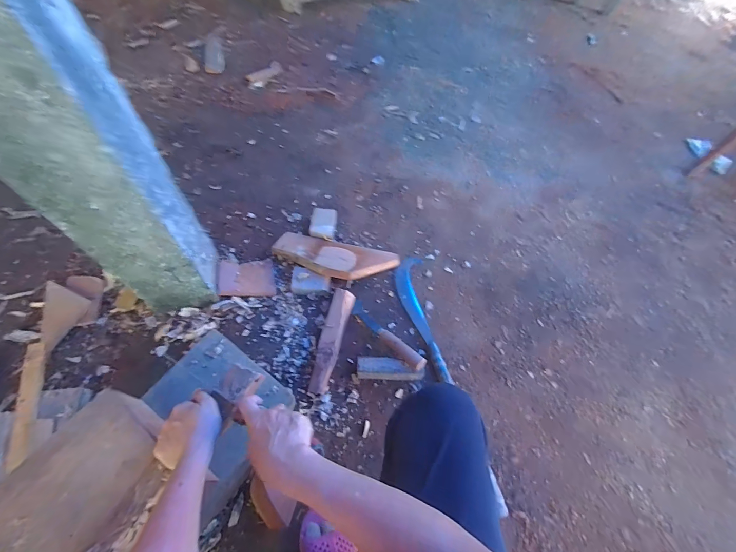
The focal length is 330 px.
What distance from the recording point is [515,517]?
682 millimetres

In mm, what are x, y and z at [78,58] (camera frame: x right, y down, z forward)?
(-361, -271, 411)

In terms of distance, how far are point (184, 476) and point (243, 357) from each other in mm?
321

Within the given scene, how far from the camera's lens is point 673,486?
74.2cm

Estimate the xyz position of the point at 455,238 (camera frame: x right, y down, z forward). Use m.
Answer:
(0.282, -0.122, 1.063)

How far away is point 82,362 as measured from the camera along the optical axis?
2.624ft

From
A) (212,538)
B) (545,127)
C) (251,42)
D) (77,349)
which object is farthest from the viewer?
(251,42)

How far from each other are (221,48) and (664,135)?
7.013ft

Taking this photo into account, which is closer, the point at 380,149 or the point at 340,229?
the point at 340,229

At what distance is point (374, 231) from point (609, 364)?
754mm

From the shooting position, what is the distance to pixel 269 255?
38.53 inches

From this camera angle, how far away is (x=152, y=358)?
2.666 feet

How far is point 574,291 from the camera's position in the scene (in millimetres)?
987

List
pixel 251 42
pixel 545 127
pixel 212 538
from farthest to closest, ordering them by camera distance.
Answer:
pixel 251 42 → pixel 545 127 → pixel 212 538

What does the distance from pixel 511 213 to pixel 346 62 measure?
3.654 feet

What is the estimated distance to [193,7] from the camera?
5.862 feet

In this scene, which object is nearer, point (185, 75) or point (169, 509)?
point (169, 509)

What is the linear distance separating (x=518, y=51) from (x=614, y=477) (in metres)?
2.09

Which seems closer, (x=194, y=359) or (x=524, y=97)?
(x=194, y=359)

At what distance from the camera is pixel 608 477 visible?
73.3 centimetres

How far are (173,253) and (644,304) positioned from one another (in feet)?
4.17

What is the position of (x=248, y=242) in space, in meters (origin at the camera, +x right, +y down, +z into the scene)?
(-0.369, -0.102, 1.014)

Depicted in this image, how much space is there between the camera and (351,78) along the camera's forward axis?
1523 mm
